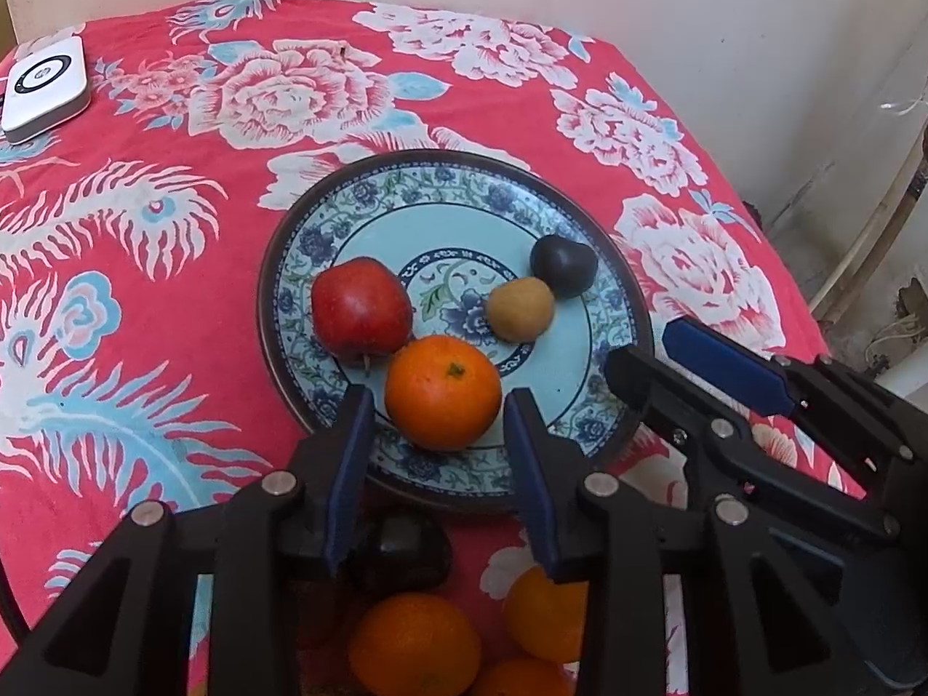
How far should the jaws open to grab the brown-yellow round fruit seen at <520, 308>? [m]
about 0.026 meters
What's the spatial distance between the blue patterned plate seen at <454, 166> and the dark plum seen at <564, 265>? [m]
about 0.067 meters
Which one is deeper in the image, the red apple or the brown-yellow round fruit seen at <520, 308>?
the brown-yellow round fruit
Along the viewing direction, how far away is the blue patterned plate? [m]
about 0.194 meters
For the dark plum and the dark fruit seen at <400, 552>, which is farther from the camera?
the dark plum
